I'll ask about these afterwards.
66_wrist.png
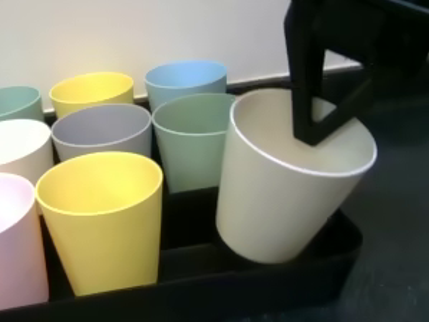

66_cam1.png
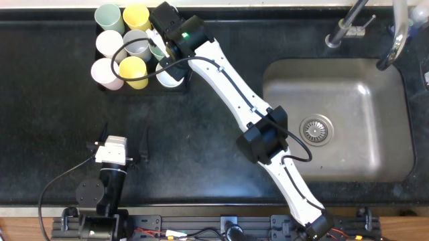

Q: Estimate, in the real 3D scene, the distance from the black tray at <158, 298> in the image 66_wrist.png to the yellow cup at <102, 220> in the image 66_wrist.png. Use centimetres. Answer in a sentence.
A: The distance of the black tray at <158, 298> in the image 66_wrist.png from the yellow cup at <102, 220> in the image 66_wrist.png is about 6.1 cm.
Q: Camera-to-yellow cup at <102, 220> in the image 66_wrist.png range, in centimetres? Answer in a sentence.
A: The distance between the camera and the yellow cup at <102, 220> in the image 66_wrist.png comes out to 24.3 cm.
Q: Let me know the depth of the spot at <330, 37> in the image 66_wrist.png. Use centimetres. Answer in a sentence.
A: The spot at <330, 37> in the image 66_wrist.png appears at a camera distance of 22.7 cm.
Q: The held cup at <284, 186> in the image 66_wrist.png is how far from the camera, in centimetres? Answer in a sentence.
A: The picture puts the held cup at <284, 186> in the image 66_wrist.png at a depth of 24.5 cm.
